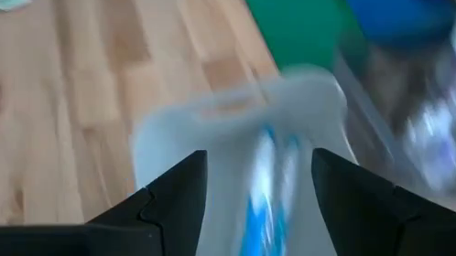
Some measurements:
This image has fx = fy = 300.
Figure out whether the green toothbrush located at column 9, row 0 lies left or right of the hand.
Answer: That's left.
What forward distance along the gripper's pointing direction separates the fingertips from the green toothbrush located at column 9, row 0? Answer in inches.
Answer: Close to 10 inches.
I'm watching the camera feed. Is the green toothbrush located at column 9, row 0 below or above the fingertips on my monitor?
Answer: In the picture, the green toothbrush located at column 9, row 0 is above the fingertips.
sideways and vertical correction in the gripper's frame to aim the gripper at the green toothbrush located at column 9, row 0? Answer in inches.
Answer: It's 10 inches to the left and 2 inches up in the gripper's frame.
